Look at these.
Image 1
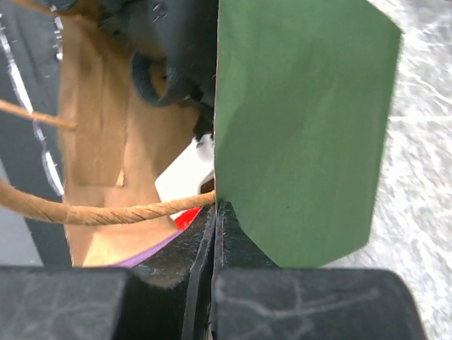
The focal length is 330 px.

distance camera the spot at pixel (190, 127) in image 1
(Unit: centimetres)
27.4 centimeters
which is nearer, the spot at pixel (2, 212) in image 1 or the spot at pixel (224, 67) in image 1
the spot at pixel (224, 67) in image 1
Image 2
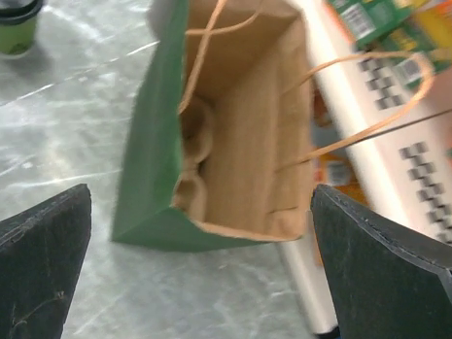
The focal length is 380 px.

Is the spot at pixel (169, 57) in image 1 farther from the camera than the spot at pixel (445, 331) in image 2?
yes
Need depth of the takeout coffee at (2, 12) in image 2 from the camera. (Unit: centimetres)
38.9 centimeters
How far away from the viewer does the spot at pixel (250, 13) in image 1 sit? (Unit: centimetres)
13.8 centimeters
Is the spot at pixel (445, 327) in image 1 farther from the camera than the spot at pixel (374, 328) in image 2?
yes
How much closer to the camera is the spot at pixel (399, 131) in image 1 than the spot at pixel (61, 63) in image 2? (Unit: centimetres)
9.8 centimeters
